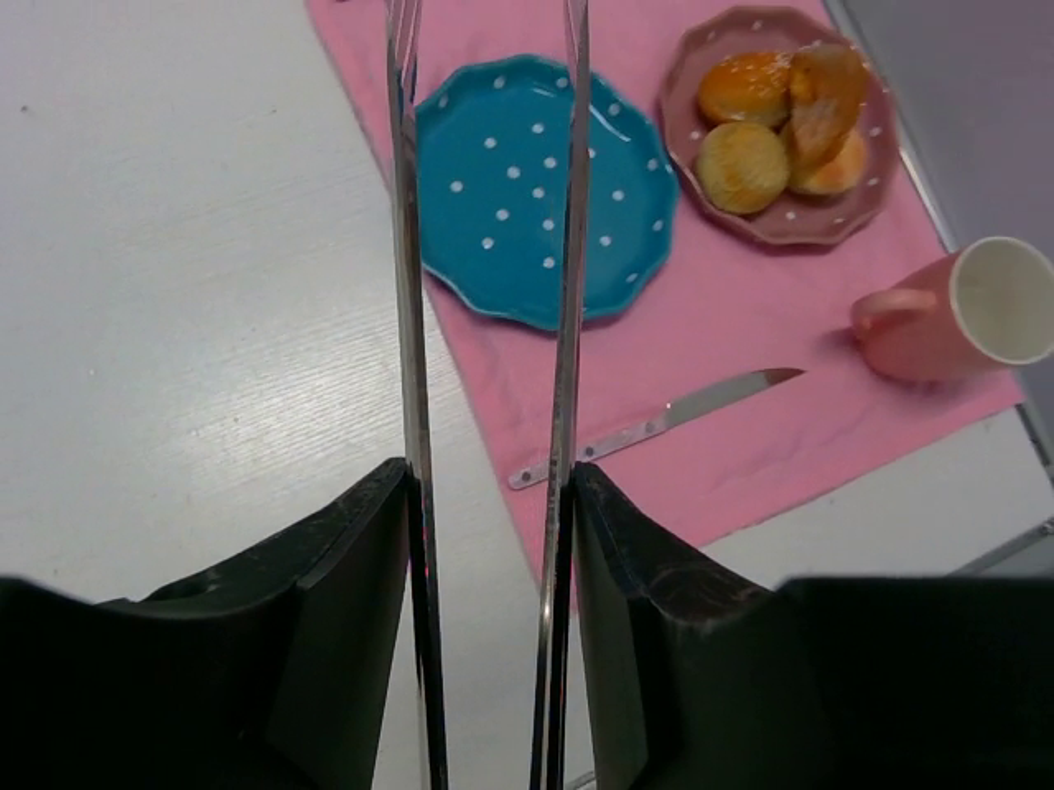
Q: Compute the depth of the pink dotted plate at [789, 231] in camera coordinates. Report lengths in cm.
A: 48.0
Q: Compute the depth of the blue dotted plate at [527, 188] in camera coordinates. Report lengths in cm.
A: 45.1
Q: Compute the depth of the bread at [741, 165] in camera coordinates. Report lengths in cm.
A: 43.6
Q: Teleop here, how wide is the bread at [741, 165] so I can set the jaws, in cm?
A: 6.3
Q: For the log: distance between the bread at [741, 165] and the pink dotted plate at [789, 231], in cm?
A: 7.5
